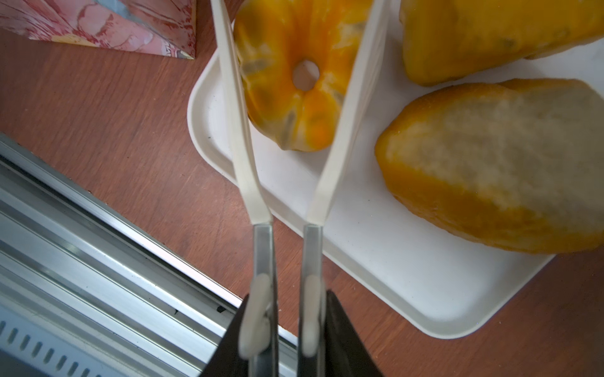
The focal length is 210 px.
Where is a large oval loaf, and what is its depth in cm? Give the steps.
Location: (490, 156)
Opposite edges: (489, 84), (489, 245)
Apparent size = 245 - 84 = 161 px
Physical size ~ 8.1 cm
Depth = focal length * physical size / apparent size = 210 * 8.1 / 161 = 10.6 cm
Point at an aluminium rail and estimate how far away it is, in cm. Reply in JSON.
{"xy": [97, 228], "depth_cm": 17.4}
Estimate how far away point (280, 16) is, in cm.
9.6
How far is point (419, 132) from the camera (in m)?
0.121
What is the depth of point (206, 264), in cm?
17.0
